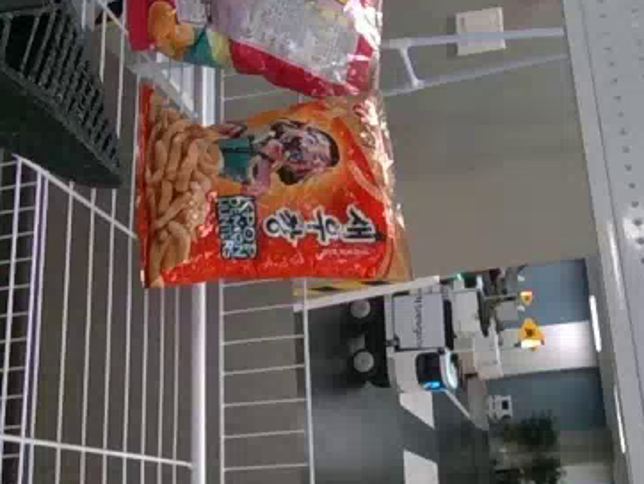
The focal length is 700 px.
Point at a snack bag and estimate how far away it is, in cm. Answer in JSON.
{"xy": [280, 193], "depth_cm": 55.7}
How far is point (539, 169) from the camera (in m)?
1.722
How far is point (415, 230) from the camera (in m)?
2.017
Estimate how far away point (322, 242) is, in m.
0.563
